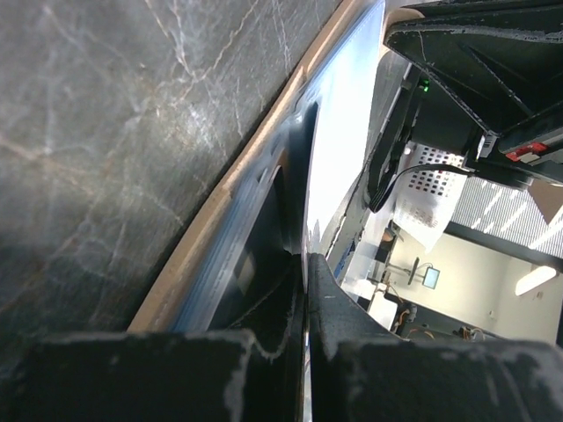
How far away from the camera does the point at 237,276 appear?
10.1 cm

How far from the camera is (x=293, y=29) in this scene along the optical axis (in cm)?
9.4

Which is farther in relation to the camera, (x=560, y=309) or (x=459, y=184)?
(x=560, y=309)

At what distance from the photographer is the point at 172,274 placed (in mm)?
78

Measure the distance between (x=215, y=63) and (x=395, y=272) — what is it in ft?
15.34

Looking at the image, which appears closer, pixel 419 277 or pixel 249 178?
pixel 249 178

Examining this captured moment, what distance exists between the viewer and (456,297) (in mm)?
3988

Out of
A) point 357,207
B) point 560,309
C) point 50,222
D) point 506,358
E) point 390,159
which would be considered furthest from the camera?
point 560,309

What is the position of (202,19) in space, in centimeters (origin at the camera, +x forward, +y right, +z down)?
(6.4, -1.3, -3.1)

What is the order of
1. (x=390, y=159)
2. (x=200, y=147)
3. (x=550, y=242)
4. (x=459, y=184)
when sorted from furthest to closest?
(x=550, y=242) → (x=459, y=184) → (x=390, y=159) → (x=200, y=147)

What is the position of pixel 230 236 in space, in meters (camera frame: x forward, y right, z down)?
(0.090, -0.012, 0.006)

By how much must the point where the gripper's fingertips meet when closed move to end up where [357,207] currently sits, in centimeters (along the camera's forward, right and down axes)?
(15.5, 5.2, -2.2)

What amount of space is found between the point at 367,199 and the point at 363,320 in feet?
0.85

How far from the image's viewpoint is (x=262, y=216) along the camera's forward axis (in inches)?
4.08

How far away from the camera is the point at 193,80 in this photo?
0.218 feet

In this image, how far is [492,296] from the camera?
153.42 inches

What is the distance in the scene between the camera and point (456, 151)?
0.34 m

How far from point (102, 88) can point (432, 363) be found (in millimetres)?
50

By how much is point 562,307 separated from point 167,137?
15.557 ft

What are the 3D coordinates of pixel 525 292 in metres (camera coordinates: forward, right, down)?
(3.834, 2.602, 0.868)

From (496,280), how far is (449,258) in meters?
0.54

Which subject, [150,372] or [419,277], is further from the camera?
[419,277]

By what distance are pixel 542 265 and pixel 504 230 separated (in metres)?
0.53

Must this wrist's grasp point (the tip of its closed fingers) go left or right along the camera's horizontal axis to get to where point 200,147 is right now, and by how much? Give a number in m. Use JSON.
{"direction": "left", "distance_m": 0.026}

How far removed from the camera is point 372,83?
0.15m

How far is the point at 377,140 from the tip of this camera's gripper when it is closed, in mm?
178

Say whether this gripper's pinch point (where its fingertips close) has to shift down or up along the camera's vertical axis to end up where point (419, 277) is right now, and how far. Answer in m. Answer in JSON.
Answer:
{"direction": "down", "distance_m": 0.738}
